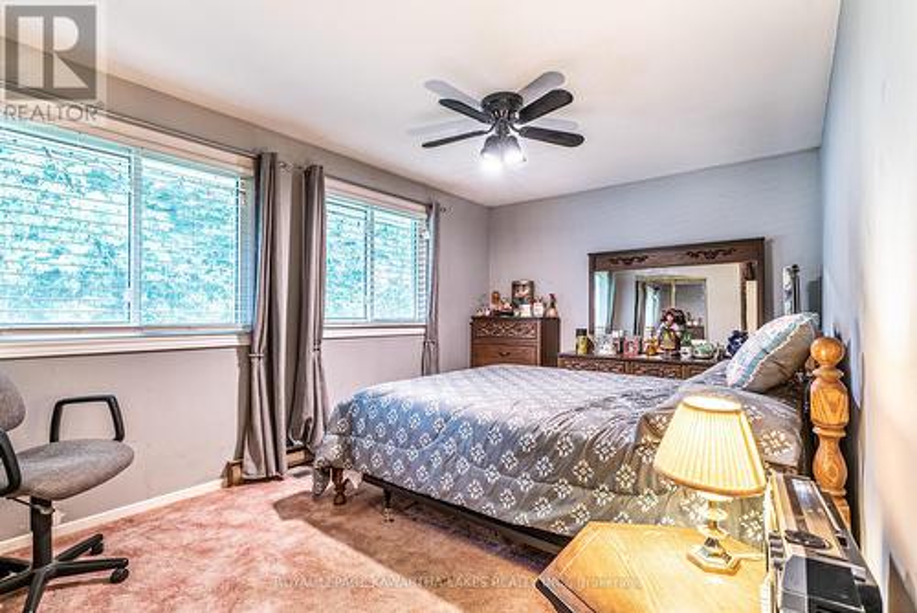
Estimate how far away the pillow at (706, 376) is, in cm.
242.4
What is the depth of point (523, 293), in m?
5.19
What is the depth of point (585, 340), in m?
4.57
